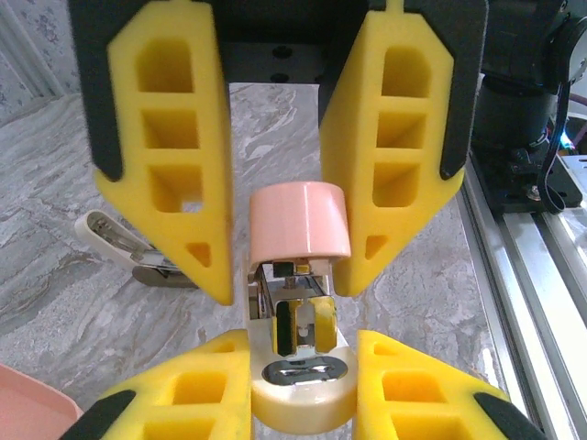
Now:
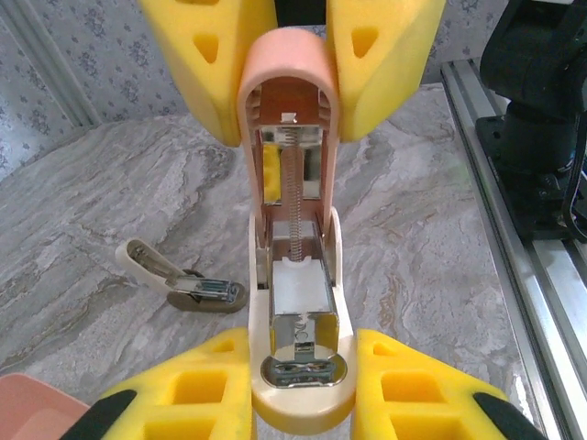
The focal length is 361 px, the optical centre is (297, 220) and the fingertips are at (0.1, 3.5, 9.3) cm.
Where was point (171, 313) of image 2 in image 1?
[137, 289]
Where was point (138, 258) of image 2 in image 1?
[100, 232]
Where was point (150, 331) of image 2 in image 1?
[115, 307]
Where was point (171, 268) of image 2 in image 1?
[137, 242]
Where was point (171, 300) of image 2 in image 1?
[136, 275]
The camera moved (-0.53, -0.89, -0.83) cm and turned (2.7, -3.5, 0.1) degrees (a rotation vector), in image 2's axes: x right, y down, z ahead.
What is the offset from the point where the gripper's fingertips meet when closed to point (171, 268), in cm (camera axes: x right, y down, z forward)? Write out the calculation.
In image 1: (137, 242)
Lens distortion: small
Without the rotation = (137, 242) rotated by (-2.7, 3.5, -0.1) degrees = (162, 259)
Parallax in x = 162 - 171 = -9 px, too small to triangulate
Estimated depth: about 31.1 cm
Right of the camera = (x - centre x) * depth / focal length = (171 - 297) * 31.1 / 361 = -10.9 cm
Down from the camera = (y - centre y) * depth / focal length = (268 - 220) * 31.1 / 361 = 4.1 cm
From the fingertips = (right, down, depth) - fingertips = (-10.9, 4.1, 31.1) - (0.1, 3.5, 9.3) = (-11.0, 0.6, 21.8) cm
Between the fingers? no
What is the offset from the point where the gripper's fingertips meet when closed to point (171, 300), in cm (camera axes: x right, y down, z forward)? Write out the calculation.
In image 1: (136, 275)
Lens distortion: small
Without the rotation = (136, 275) rotated by (-2.7, 3.5, -0.1) degrees = (161, 291)
Parallax in x = 161 - 171 = -10 px
Pixels from centre = 161 - 297 = -136 px
Depth = (focal length * move right - pixels from centre * move ahead) / parallax = (361 * (-0.53) - (-136) * (-0.83)) / (-10) = (-191.33 - 112.88) / (-10) = -304.21 / (-10) = 30.4 cm
Right of the camera = (x - centre x) * depth / focal length = (171 - 297) * 30.4 / 361 = -10.6 cm
Down from the camera = (y - centre y) * depth / focal length = (300 - 220) * 30.4 / 361 = 6.7 cm
From the fingertips = (right, down, depth) - fingertips = (-10.6, 6.7, 30.4) - (0.1, 3.5, 9.3) = (-10.7, 3.2, 21.1) cm
Between the fingers? no
